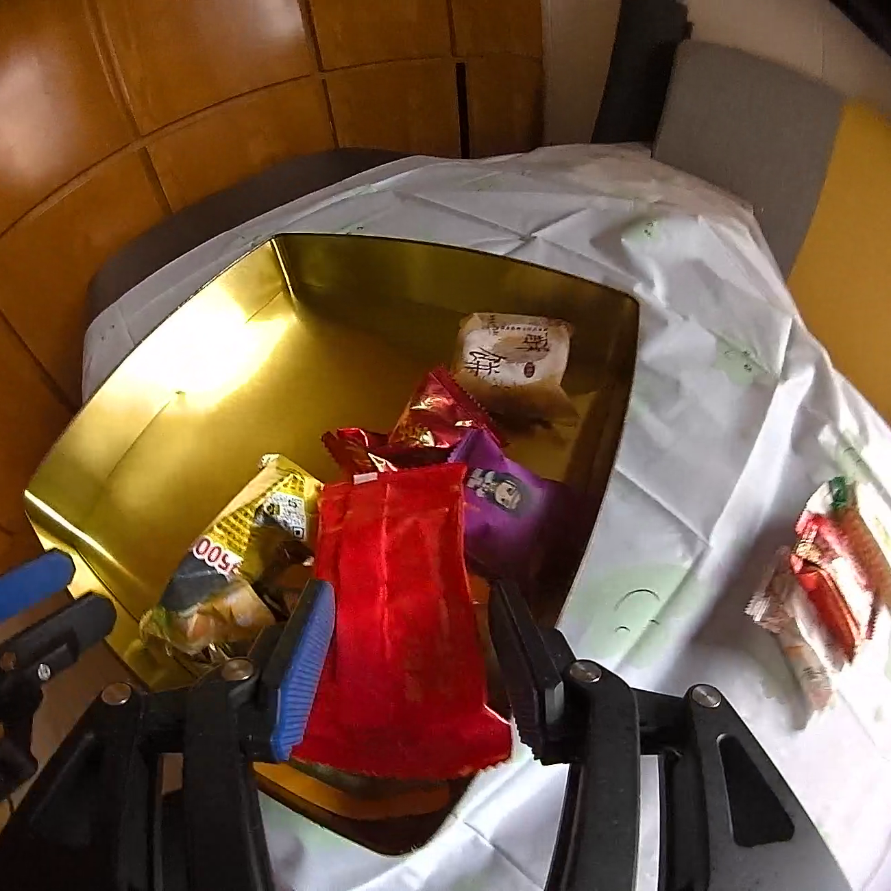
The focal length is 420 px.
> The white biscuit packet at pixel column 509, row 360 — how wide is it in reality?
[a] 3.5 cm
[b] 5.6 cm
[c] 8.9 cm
b
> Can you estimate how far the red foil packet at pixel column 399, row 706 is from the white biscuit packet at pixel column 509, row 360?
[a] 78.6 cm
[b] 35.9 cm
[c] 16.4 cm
c
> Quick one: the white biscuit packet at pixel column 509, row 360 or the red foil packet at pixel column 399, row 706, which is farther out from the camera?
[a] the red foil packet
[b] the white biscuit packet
b
